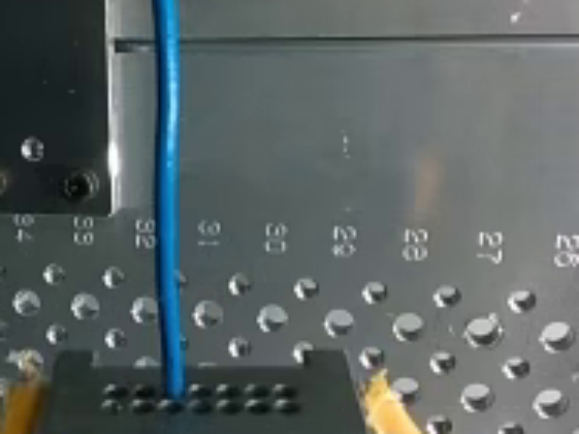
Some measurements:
The distance from the camera to the spot at pixel (441, 330) is 27 cm.
Seen from the camera, the spot at pixel (360, 150) lies at a depth of 27 cm.
The camera depth at the spot at pixel (7, 51) is 27 cm.
